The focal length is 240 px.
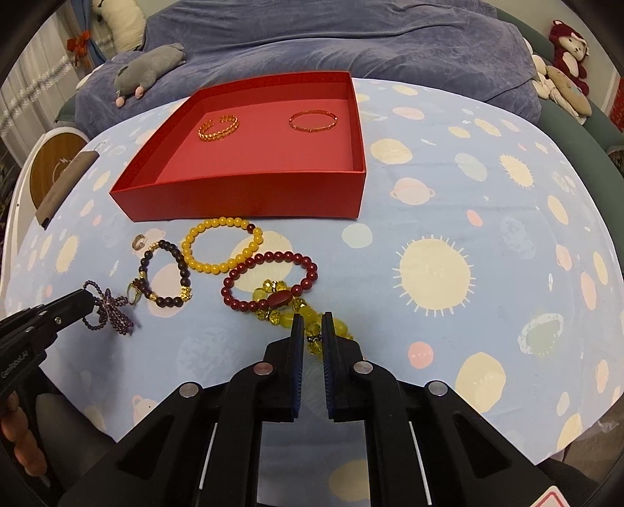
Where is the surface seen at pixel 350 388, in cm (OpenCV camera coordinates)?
(1.2, 4.1, 7.1)

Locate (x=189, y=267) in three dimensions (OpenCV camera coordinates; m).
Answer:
(-0.104, 0.004, 0.185)

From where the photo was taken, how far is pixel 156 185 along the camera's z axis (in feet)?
0.542

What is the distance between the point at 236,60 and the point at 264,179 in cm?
93.5

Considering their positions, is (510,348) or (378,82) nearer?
(510,348)

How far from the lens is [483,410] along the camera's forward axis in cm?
11.6

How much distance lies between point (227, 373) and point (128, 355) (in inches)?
3.85

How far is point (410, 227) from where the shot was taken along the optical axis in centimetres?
19.1

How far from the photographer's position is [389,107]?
29.3 cm

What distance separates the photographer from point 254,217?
0.675ft

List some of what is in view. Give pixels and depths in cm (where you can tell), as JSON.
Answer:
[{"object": "tablecloth", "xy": [487, 233], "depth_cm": 18.3}, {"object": "yellow crystal bracelet", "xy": [281, 312]}]

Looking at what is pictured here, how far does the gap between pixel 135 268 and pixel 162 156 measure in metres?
0.155

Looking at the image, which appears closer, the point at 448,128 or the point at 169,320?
the point at 169,320

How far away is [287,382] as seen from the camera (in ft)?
0.239

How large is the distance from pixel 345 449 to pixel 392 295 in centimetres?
11.2

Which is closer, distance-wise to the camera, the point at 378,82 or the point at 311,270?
the point at 311,270

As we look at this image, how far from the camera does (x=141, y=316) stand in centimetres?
16.5

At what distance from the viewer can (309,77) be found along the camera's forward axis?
0.903ft
